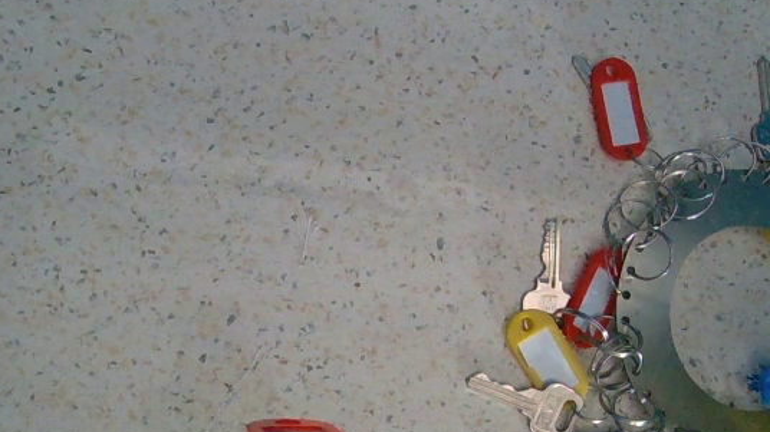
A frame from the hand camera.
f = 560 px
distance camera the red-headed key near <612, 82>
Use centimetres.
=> 25.9
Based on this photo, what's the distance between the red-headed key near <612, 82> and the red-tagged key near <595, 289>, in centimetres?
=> 9.8
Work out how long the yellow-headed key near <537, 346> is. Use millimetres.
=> 39
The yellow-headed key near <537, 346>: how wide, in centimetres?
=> 2.2
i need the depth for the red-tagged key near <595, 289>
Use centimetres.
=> 25.3
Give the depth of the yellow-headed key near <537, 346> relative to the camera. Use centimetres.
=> 24.3
